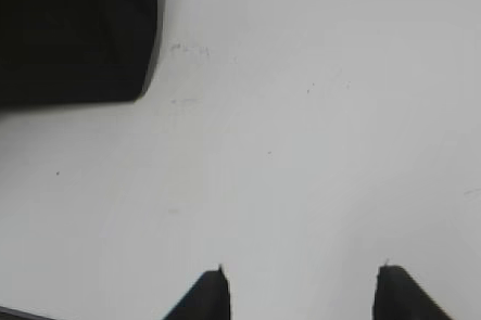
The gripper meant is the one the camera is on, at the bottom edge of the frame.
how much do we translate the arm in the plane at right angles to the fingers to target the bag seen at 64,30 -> left: 154 millimetres, up: 29 millimetres
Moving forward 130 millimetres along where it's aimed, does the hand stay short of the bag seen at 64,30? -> yes
